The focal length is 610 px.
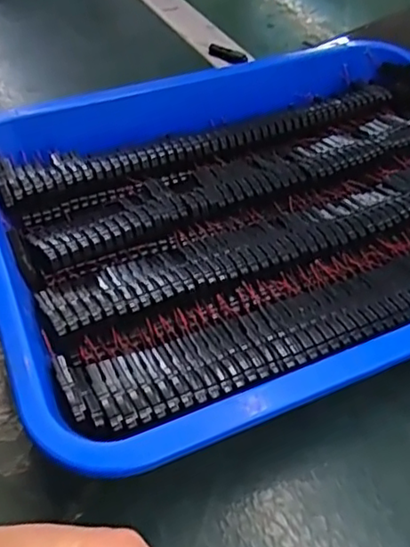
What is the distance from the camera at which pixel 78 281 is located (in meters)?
0.34

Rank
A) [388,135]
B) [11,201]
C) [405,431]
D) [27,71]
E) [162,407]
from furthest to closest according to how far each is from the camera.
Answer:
[27,71] > [388,135] > [11,201] > [405,431] > [162,407]

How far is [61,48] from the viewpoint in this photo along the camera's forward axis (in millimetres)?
568

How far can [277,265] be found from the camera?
344 mm

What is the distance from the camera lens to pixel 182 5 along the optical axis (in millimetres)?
623

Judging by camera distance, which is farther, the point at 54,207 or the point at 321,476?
the point at 54,207

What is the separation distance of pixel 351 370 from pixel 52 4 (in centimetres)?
54.7

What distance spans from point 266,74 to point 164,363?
267 millimetres

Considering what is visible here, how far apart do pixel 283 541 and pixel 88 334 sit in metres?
0.13

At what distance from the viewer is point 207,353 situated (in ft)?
0.99

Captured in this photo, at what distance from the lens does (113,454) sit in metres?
0.25

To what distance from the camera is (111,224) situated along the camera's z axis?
35.3 cm

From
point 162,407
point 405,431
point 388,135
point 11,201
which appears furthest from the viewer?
point 388,135

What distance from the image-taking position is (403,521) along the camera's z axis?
290mm

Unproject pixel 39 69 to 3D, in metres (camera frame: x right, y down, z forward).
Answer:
(-0.157, -0.193, 0.551)

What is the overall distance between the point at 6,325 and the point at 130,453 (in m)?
0.09

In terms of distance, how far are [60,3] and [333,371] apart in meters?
0.54

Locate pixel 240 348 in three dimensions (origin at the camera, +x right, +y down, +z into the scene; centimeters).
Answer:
(1.7, 3.5, 30.5)

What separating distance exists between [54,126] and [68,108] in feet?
0.05

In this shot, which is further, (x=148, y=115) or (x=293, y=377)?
(x=148, y=115)

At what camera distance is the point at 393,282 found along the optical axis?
0.34 metres

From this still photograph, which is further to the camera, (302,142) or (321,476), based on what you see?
(302,142)

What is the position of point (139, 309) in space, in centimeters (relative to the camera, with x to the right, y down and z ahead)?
(-3.4, 1.7, 31.8)
